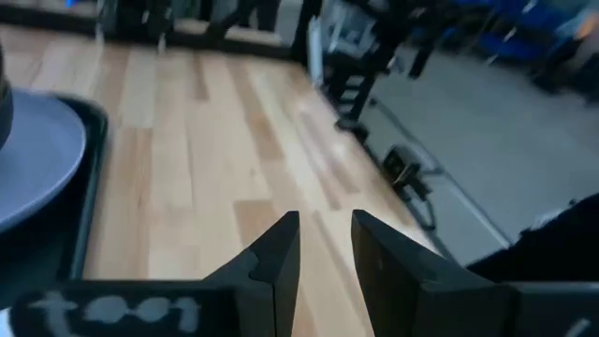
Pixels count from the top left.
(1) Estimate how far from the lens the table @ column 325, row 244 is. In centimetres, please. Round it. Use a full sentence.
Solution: The table @ column 325, row 244 sits 35 cm from the camera.
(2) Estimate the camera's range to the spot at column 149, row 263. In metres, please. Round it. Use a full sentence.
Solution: The distance from the camera to the spot at column 149, row 263 is 0.28 m.
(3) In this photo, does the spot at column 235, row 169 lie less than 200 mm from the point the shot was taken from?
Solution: No
